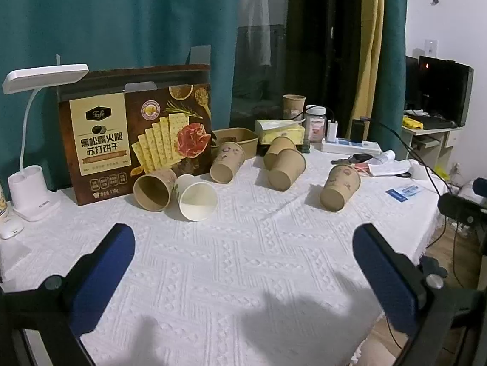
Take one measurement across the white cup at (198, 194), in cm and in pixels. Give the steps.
True size ≈ 6.8 cm
Edge pixels: (178, 202), (214, 189)
Size in pixels = √((214 − 178)² + (202 − 189)²) = 38 px
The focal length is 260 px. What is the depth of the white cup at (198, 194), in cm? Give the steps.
Depth = focal length × true size ÷ size in pixels = 260 × 6.8 ÷ 38 = 46.5 cm
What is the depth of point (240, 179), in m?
0.61
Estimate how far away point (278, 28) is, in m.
1.41
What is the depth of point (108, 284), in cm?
8.1
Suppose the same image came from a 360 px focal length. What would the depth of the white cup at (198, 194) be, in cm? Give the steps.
Depth = focal length × true size ÷ size in pixels = 360 × 6.8 ÷ 38 = 64.4 cm
